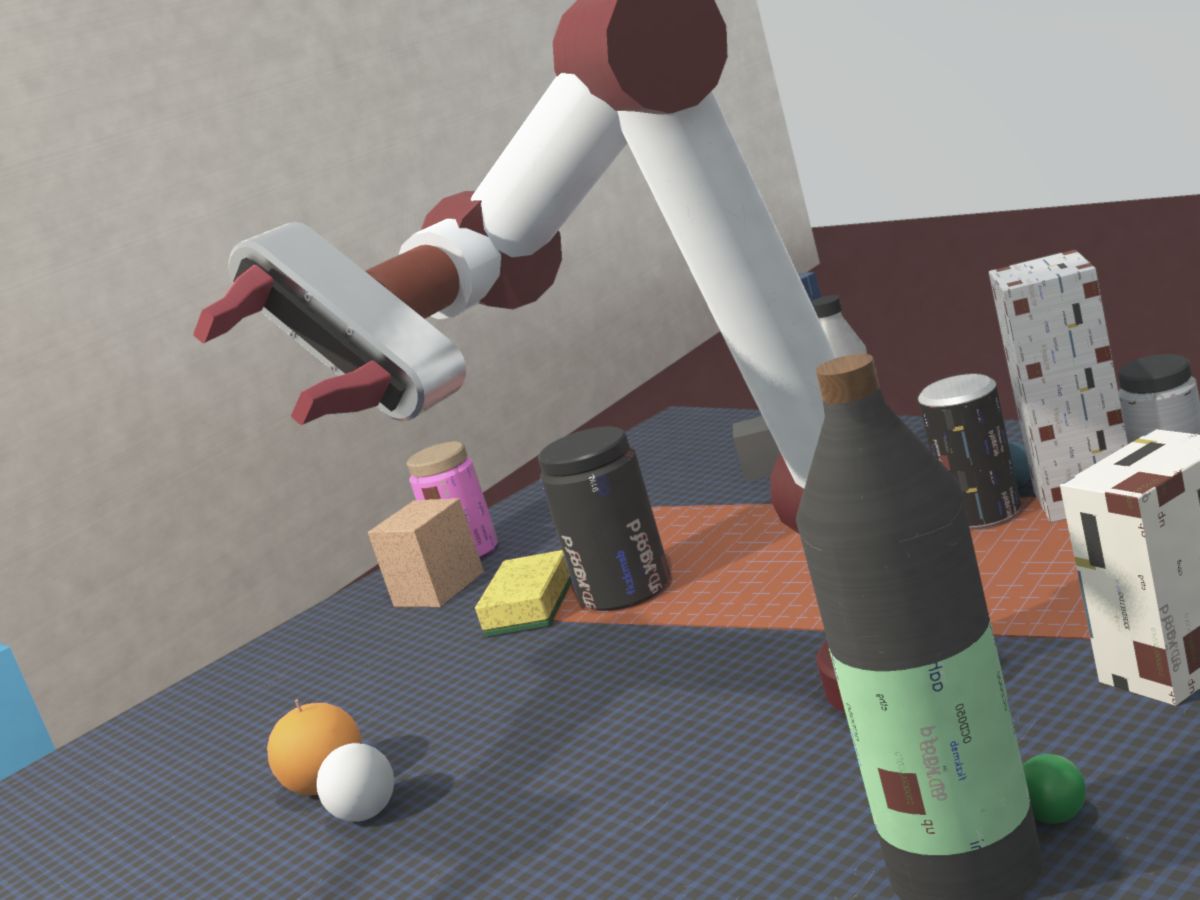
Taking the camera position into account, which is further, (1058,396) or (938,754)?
(1058,396)

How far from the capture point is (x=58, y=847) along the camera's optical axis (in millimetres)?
1198

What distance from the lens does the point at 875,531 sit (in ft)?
2.43

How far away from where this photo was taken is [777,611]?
1.23m

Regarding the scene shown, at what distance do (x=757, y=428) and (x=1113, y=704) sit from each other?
632 mm

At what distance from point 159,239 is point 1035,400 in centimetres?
301.1

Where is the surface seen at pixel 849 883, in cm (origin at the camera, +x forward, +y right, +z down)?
(86.5, 14.7, 25.5)

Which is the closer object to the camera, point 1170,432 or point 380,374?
point 380,374

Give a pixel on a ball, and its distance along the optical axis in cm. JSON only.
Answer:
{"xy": [355, 782], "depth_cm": 107.0}

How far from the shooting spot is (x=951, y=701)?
77.0 cm

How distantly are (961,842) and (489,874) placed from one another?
33.5 cm

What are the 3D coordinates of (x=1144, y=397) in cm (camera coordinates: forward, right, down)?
(124.3, 46.0, -4.4)

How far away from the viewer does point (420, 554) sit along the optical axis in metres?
1.44

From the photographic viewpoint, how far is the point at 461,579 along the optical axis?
148.5 centimetres

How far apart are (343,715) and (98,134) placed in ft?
9.46

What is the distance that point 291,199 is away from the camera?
4122mm

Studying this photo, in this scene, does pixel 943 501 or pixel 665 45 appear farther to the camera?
pixel 665 45

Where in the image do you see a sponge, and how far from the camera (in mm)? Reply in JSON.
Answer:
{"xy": [524, 594], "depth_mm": 1337}

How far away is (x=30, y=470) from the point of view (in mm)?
3478
